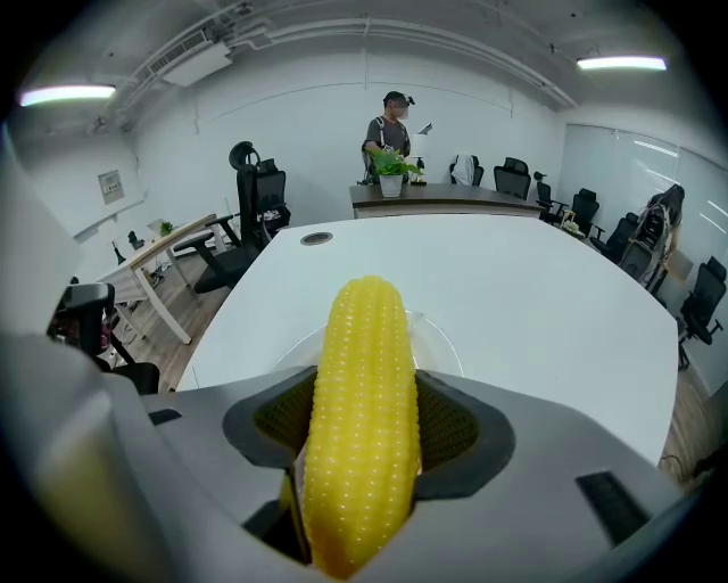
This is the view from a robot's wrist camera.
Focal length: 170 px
Question: How far is the spot at pixel (364, 383) from me, looking through this camera? Tell me briefly.
Answer: Around 79mm.

Question: How long would a straight line from the spot at pixel (451, 248) to the spot at pixel (305, 194) be? Tell me briefly.
Answer: Roughly 2727mm in a straight line.

Question: is the spot at pixel (515, 336) more distant from the lens than the spot at pixel (458, 175)
Reply YES or NO.
Answer: NO

